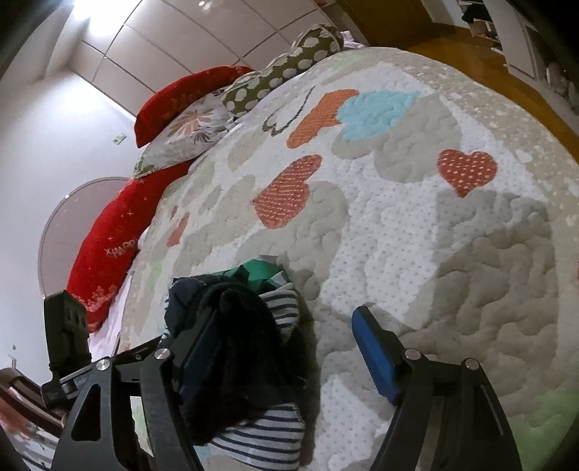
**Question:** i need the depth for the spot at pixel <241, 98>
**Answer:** 53.7 centimetres

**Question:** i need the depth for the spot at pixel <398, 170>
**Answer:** 13.8 centimetres

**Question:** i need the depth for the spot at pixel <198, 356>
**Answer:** 7.7 centimetres

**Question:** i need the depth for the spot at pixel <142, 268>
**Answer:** 51.3 centimetres

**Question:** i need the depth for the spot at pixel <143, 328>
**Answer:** 33.7 centimetres

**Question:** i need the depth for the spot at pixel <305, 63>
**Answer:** 43.9 centimetres

